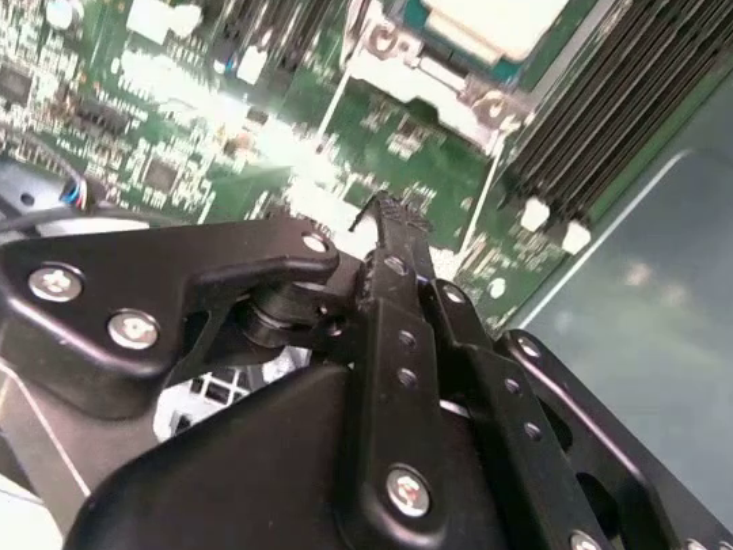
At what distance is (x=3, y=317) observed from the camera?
62mm

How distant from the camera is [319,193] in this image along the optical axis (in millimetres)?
213

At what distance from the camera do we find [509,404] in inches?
3.58

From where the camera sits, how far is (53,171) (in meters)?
0.206

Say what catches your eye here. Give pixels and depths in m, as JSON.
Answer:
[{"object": "cpu cover", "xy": [430, 74], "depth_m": 0.182}]

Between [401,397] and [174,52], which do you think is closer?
[401,397]

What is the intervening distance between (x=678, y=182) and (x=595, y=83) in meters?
0.047

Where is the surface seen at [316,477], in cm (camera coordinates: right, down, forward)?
(-0.6, 2.5, 6.6)

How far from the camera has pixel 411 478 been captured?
0.212ft

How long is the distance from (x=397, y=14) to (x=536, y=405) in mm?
135

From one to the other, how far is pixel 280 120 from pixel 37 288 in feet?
0.472

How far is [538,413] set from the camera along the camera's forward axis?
0.093m

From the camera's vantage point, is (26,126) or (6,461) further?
(26,126)

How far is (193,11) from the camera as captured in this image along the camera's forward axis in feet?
0.521

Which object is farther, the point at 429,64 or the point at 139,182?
the point at 139,182

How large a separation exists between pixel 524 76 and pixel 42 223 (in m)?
0.187

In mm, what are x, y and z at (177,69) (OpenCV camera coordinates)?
(-67, -72, 186)

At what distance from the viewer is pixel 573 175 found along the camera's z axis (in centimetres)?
20.7
